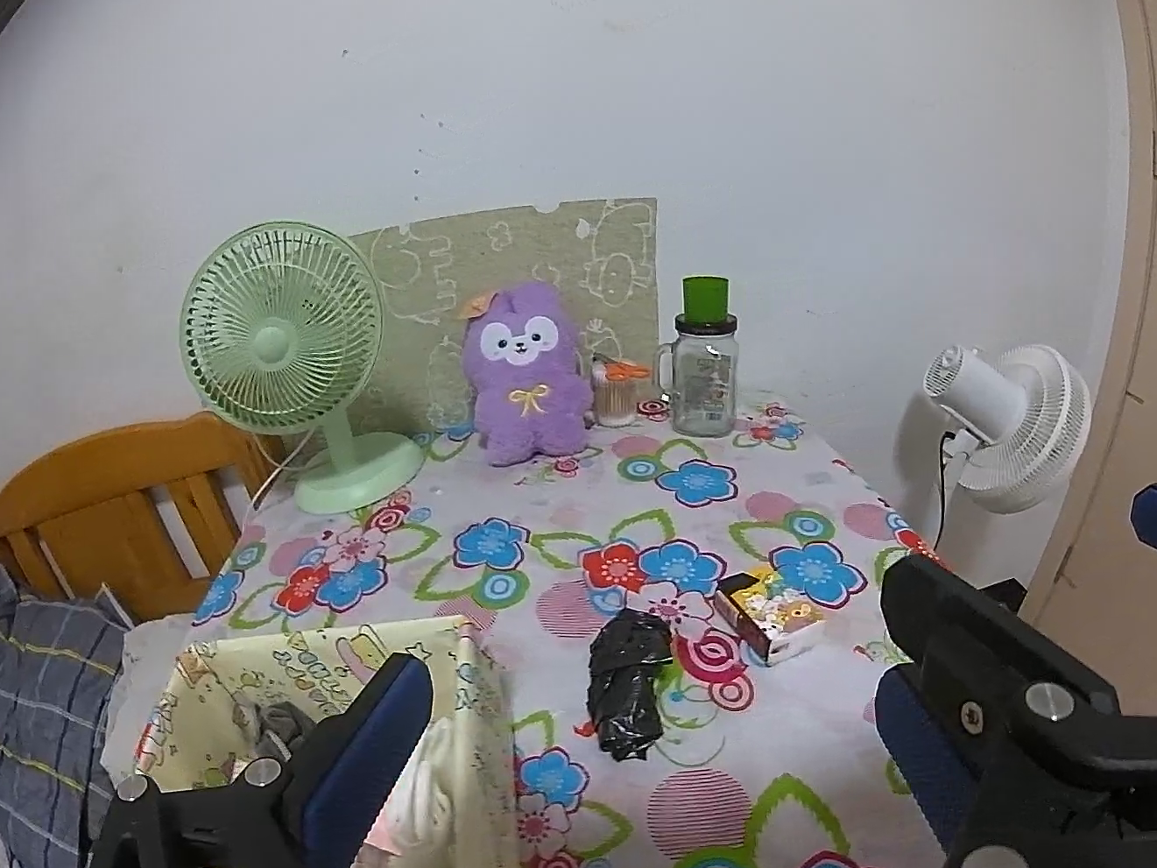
width of the small packet near x=778, y=622? Reply in plain English.

The small packet near x=778, y=622 has a width of 2.0 inches.

how wide would u say the purple plush near x=520, y=349 is
Reply in plain English.

For the purple plush near x=520, y=349, the width is 4.9 inches.

I'd like to know which is nearer the camera: the green fan near x=282, y=310 or the purple plush near x=520, y=349. Reply in plain English.

Of the green fan near x=282, y=310 and the purple plush near x=520, y=349, the lower depth value goes to the green fan.

